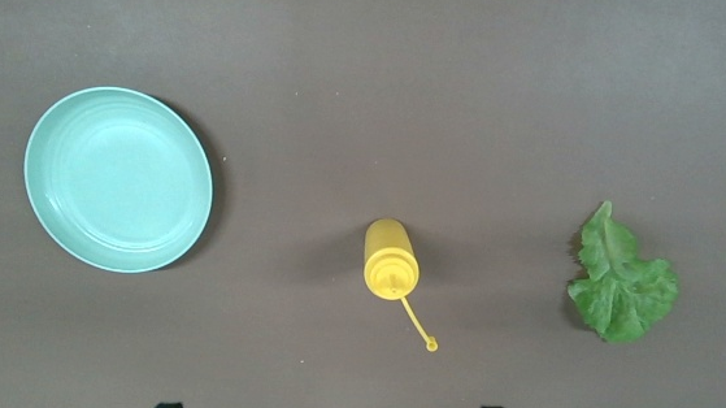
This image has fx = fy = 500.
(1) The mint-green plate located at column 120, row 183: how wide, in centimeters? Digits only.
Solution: 20
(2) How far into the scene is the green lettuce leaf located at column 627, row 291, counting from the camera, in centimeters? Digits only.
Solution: 57
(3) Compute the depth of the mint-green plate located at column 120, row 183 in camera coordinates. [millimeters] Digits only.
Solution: 551
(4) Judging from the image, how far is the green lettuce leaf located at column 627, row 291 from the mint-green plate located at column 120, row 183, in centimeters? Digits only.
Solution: 58
